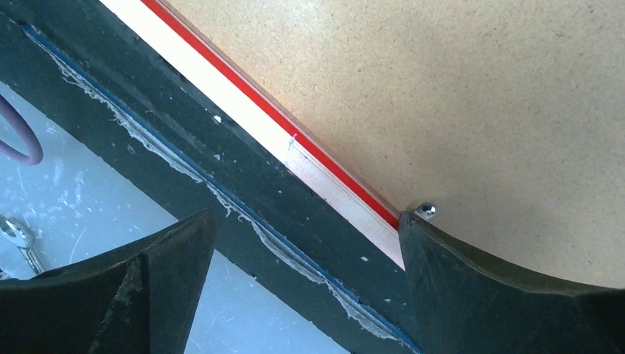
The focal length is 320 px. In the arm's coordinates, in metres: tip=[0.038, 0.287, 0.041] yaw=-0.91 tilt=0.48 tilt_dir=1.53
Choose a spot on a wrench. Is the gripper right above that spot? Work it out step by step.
Wrench: pixel (16, 232)
Where the gripper would land: (325, 186)
Offset right in the picture: about -0.354 m
Offset up in the picture: about -0.140 m
Picture right, in the arm's axes = (cos(yaw), sin(yaw)) = (cos(-0.91), sin(-0.91)) = (0.614, -0.790)
Picture up, in the arm's axes = (-sin(yaw), cos(yaw)) = (0.790, 0.614)
Move = offset right * picture right + offset up * picture up = -0.354 * (0.614, -0.790) + (-0.140) * (0.790, 0.614) = (-0.328, 0.194) m
New position = tip + move = (0.038, 0.287) + (-0.328, 0.194) = (-0.290, 0.481) m
Distance to move = sqrt((-0.328)^2 + 0.194^2) = 0.381 m
Lined up (within 0.02 m)? 0.381 >= 0.02, so no
